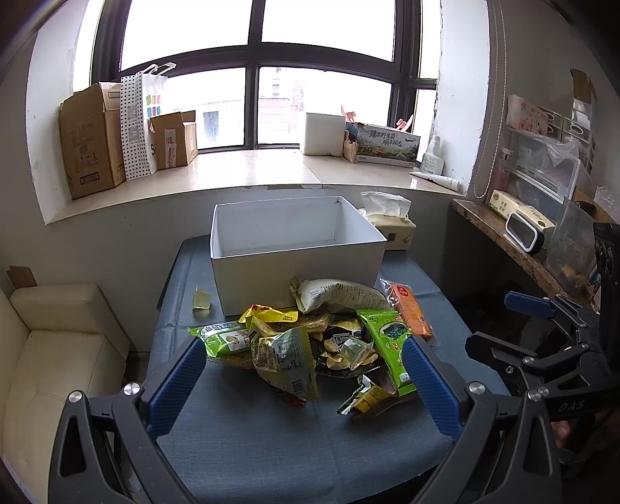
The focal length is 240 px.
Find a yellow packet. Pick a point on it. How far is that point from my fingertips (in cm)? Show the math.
Where the fingertips would meet: pixel (305, 330), depth ≈ 13.1 cm
Yellow packet: pixel (266, 314), depth ≈ 30.5 cm
Ahead = object depth - fingertip depth = 30.5 - 13.1 = 17.4 cm
Right of the fingertips ≈ -5.2 cm
Down from the fingertips ≈ 2.5 cm
Total distance = √(ahead² + right² + down²) = √(17.4² + (-5.2)² + 2.5²) = 18.3 cm
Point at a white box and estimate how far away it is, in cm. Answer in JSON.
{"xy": [263, 244], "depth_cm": 55.5}
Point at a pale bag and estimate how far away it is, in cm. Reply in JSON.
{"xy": [147, 93], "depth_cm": 52.6}
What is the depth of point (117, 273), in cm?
58.3
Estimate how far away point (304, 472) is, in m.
0.203
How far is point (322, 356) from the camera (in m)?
0.312
